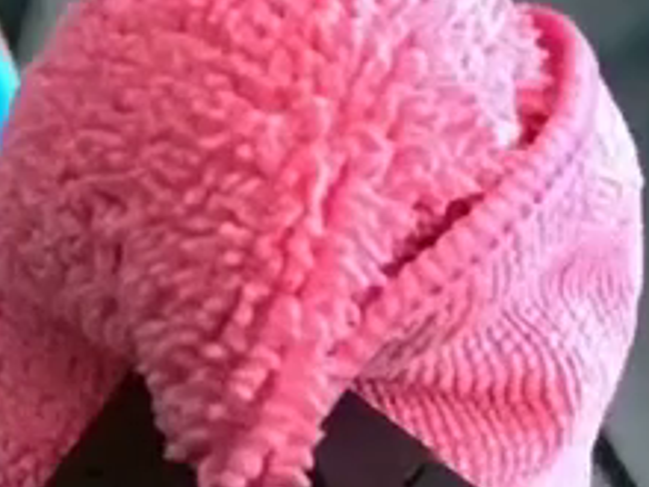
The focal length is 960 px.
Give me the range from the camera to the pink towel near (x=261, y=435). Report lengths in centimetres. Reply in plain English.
Somewhere near 8 cm.

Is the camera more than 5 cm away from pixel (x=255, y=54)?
yes

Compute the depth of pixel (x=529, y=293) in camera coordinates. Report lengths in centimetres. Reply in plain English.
Looks like 11 cm.

